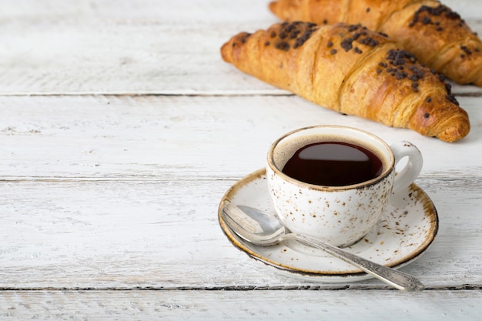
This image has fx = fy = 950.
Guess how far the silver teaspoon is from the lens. 500 mm
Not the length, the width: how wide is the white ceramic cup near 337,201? 62 mm
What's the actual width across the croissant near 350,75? 60 mm
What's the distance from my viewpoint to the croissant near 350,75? 669 mm
